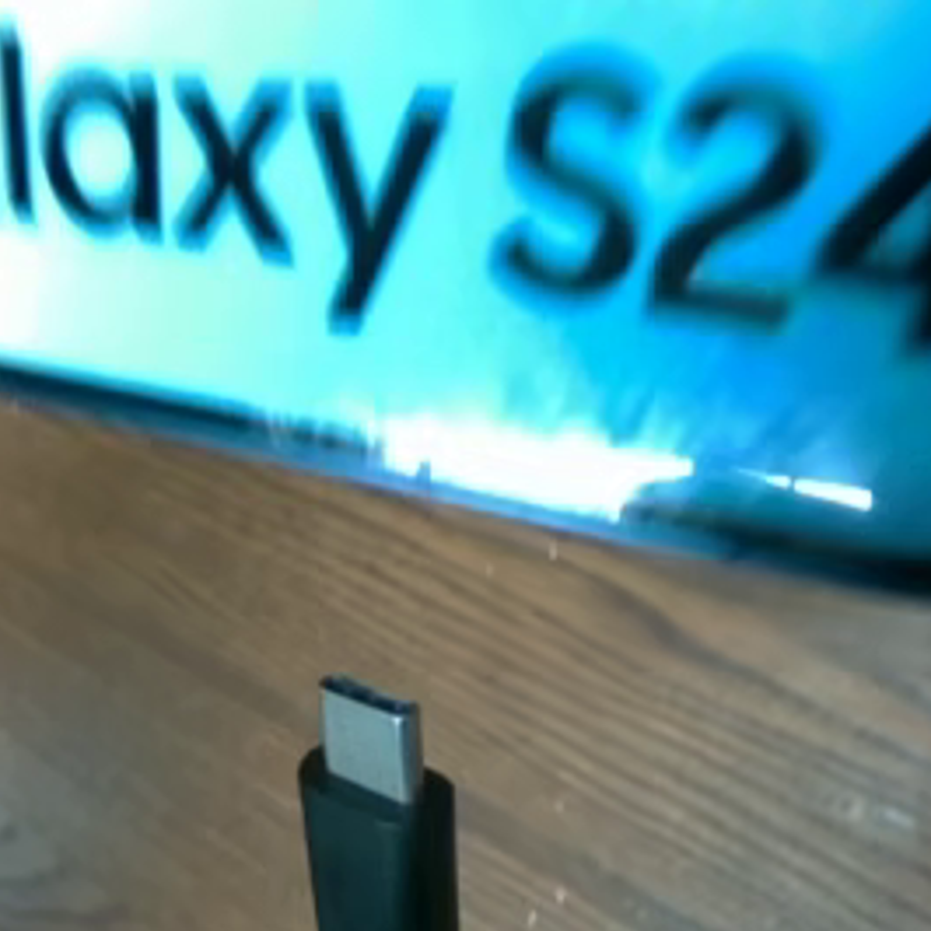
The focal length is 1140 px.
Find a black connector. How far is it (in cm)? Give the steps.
Position in the image: (379, 803)
Endpoints: (312, 872), (451, 858)
Span in the image = √((451 − 312)² + (872 − 858)²) = 140 px
Real span ≈ 1.1 cm
Depth = focal length × real span / span in the image = 1140 × 1.1 / 140 = 9.0 cm
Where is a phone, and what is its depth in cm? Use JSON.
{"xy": [761, 281], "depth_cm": 4.2}
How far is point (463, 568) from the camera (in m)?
0.312
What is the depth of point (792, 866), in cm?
26.0
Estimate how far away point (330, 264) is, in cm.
5.0
